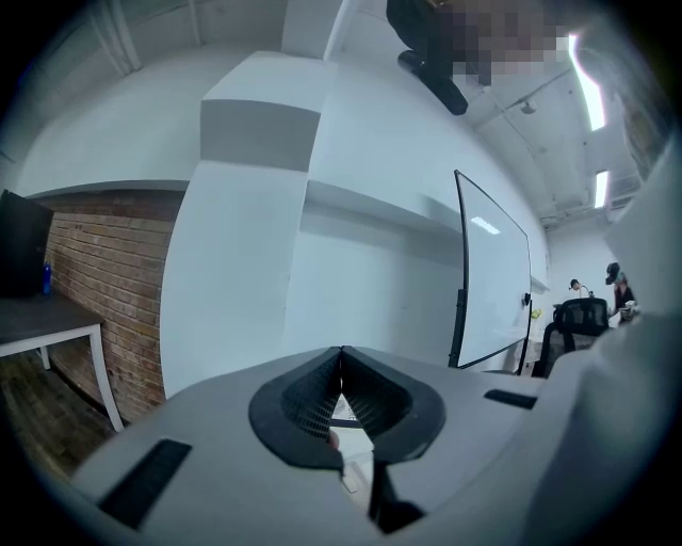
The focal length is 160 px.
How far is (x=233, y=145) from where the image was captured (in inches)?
15.23

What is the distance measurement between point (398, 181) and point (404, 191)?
53 mm

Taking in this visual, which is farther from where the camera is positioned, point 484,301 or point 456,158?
point 456,158

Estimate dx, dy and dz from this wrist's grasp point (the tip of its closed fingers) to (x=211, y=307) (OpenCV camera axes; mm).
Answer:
(-378, 55, 274)

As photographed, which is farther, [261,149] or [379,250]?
[379,250]

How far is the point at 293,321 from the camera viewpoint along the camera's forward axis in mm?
626

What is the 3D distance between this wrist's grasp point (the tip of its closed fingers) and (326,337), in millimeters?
604

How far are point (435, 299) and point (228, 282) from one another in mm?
999

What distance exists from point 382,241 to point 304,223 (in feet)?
1.248

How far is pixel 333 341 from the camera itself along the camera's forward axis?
0.667 metres

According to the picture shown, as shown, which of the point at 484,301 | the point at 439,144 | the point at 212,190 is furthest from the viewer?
the point at 439,144

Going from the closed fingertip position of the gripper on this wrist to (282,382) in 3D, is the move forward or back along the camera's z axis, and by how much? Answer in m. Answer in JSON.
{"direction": "back", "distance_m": 0.052}

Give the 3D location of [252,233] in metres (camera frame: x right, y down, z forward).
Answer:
(-0.260, -0.109, 0.434)

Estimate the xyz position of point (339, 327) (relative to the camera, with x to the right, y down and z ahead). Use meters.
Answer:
(-0.004, 0.255, 0.681)

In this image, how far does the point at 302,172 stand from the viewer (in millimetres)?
491

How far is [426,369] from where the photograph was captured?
0.064 m

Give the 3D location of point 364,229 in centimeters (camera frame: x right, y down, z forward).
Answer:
(11.8, -19.2, 74.9)

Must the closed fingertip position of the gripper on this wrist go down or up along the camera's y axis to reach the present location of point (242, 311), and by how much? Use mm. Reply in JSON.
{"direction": "down", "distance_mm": 66}

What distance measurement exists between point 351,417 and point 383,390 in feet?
1.388

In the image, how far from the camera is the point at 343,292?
698 millimetres

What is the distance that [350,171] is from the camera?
1.928 ft

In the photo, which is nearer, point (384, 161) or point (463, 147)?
point (384, 161)

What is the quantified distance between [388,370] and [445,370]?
2.8 cm

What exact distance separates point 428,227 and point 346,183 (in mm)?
508

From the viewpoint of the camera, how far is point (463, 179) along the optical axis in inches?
24.15

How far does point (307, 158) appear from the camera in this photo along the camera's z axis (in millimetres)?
465

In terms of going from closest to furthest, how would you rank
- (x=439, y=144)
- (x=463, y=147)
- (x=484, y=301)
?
(x=484, y=301) < (x=439, y=144) < (x=463, y=147)
